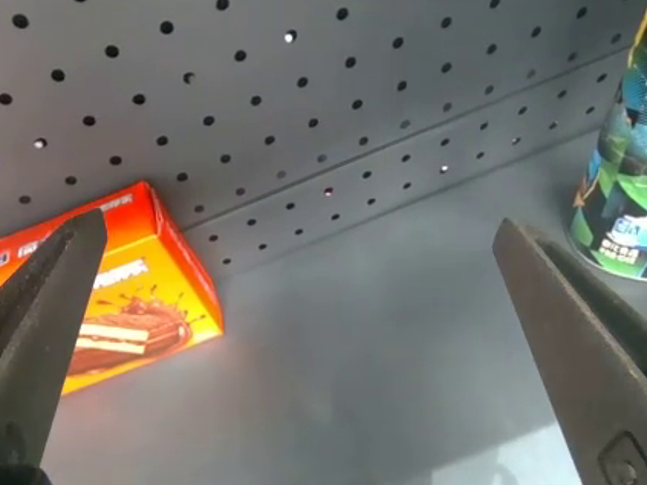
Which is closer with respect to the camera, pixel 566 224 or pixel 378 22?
pixel 378 22

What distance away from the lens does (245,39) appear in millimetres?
217

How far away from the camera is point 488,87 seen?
0.292 metres

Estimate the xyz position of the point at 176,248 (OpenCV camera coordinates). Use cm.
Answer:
(-7.4, 0.3, 24.4)

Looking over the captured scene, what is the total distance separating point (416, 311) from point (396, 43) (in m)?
0.142

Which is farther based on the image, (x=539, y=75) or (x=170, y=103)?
(x=539, y=75)

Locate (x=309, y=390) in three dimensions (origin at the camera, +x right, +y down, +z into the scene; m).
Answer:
(-0.008, 0.080, 0.269)

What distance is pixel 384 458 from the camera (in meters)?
0.245

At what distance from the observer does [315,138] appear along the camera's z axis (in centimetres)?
27.1

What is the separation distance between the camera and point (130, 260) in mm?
223

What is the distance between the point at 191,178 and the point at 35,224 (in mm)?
83

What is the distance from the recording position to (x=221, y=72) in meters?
0.223

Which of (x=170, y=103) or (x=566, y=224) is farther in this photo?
(x=566, y=224)

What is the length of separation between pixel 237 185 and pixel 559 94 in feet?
0.648

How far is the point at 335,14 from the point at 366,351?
0.558 feet

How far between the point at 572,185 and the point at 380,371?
0.171 metres

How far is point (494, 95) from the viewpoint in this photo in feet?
0.975

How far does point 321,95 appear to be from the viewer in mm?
253

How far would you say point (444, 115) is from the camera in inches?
11.53

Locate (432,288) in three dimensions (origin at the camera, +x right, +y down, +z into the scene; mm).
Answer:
(62, 27, 299)

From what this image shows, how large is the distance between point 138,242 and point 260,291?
107mm
